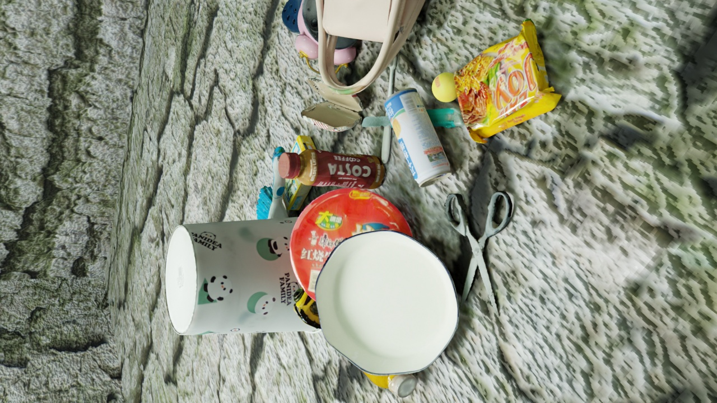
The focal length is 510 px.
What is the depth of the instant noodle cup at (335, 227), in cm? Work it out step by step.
Opposite edges: (294, 273), (396, 206)
Real size across the view ≈ 19.0 cm
Size in the image = √((396 - 294)² + (273 - 206)²) = 122 px
Distance = focal length × real size / size in the image = 510 × 19.0 / 122 = 79.4 cm
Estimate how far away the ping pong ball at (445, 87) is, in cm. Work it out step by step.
Opposite edges: (444, 72), (444, 102)
Real size across the view ≈ 4.2 cm
Size in the image = 102 - 72 = 30 px
Distance = focal length × real size / size in the image = 510 × 4.2 / 30 = 71.4 cm
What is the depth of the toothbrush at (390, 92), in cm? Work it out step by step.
Opposite edges: (395, 55), (384, 163)
Real size across the view ≈ 17.7 cm
Size in the image = √((395 - 384)² + (163 - 55)²) = 109 px
Distance = focal length × real size / size in the image = 510 × 17.7 / 109 = 82.8 cm
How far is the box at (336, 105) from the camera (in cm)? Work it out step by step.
Opposite edges: (307, 81), (362, 109)
Real size across the view ≈ 11.3 cm
Size in the image = √((362 - 307)² + (109 - 81)²) = 62 px
Distance = focal length × real size / size in the image = 510 × 11.3 / 62 = 93.0 cm
